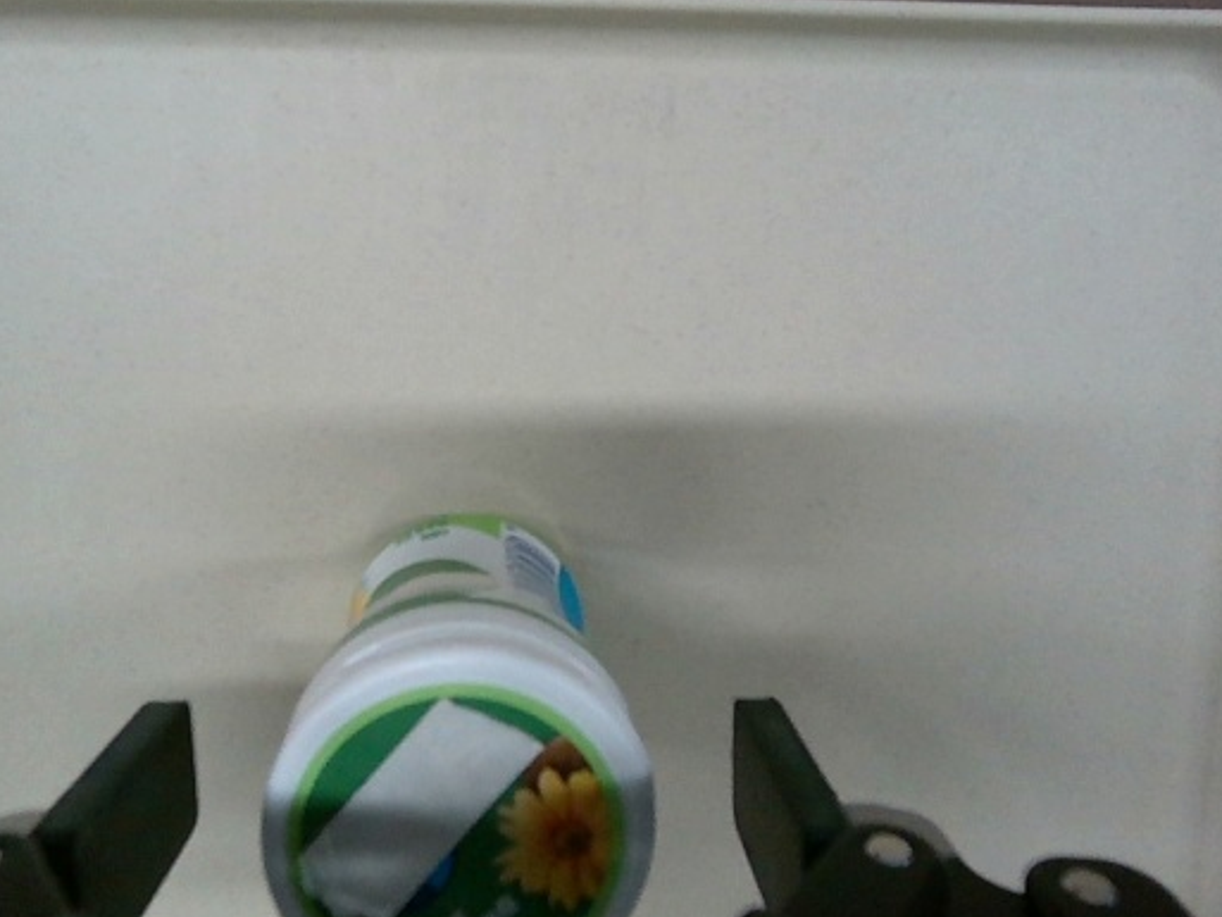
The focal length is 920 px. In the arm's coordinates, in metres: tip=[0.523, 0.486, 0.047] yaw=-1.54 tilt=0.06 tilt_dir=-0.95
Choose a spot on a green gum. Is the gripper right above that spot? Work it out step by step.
Green gum: pixel (460, 799)
Going straight down, the gripper lands at: (468, 707)
Offset right in the image ~ -0.001 m
Offset up in the image ~ -0.001 m
Image right, in the arm's axes = (cos(yaw), sin(yaw)) = (cos(-1.54), sin(-1.54)) = (0.031, -1.000)
Image up, in the arm's axes = (-sin(yaw), cos(yaw)) = (1.000, 0.031)
Move = offset right * image right + offset up * image up = -0.001 * (0.031, -1.000) + (-0.001) * (1.000, 0.031) = (-0.001, 0.001) m
Goal = tip + move = (0.523, 0.486) + (-0.001, 0.001) = (0.522, 0.487) m
Length of the move = sqrt((-0.001)**2 + 0.001**2) = 0.001 m
Lined up (within 0.02 m)? 0.001 < 0.02, so yes
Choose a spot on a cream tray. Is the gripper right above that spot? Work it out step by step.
Cream tray: pixel (515, 248)
Going straight down, the gripper lands at: (468, 707)
Offset right in the image ~ 0.011 m
Offset up in the image ~ 0.079 m
Image right, in the arm's axes = (cos(yaw), sin(yaw)) = (cos(-1.54), sin(-1.54)) = (0.031, -1.000)
Image up, in the arm's axes = (-sin(yaw), cos(yaw)) = (1.000, 0.031)
Move = offset right * image right + offset up * image up = 0.011 * (0.031, -1.000) + 0.079 * (1.000, 0.031) = (0.079, -0.009) m
Goal = tip + move = (0.523, 0.486) + (0.079, -0.009) = (0.602, 0.477) m
Length of the move = sqrt(0.079**2 + (-0.009)**2) = 0.080 m
Lined up (within 0.02 m)? 0.080 >= 0.02, so no
